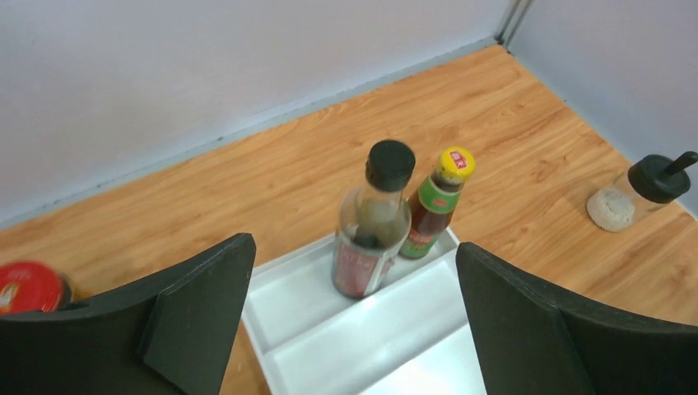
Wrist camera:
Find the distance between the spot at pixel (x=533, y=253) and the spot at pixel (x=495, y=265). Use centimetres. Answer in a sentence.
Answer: Going straight from the spot at pixel (x=533, y=253) to the spot at pixel (x=495, y=265) covers 43.9 centimetres.
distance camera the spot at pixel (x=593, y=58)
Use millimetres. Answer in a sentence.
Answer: The distance from the camera to the spot at pixel (x=593, y=58) is 644 millimetres.
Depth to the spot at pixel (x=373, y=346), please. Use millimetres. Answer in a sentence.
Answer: The spot at pixel (x=373, y=346) appears at a camera distance of 411 millimetres.
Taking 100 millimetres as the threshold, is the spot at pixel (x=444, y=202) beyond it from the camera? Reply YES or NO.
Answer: YES
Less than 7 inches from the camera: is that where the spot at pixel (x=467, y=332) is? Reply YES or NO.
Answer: NO
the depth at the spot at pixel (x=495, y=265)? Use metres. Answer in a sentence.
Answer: From the viewpoint of this photo, the spot at pixel (x=495, y=265) is 0.110 metres away.
